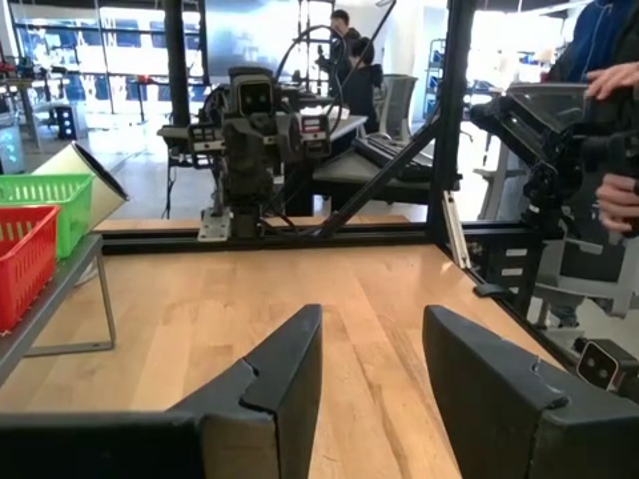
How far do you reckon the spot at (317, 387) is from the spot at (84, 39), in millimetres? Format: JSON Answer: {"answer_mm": 5055}
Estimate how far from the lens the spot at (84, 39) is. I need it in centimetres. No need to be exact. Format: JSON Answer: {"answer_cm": 418}
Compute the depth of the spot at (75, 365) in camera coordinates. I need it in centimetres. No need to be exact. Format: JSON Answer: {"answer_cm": 47}
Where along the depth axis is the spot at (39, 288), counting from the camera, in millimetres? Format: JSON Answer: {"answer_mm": 340}
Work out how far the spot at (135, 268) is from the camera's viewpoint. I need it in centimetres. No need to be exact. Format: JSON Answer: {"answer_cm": 70}
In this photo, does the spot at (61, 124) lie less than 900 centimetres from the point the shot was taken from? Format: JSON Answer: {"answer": true}
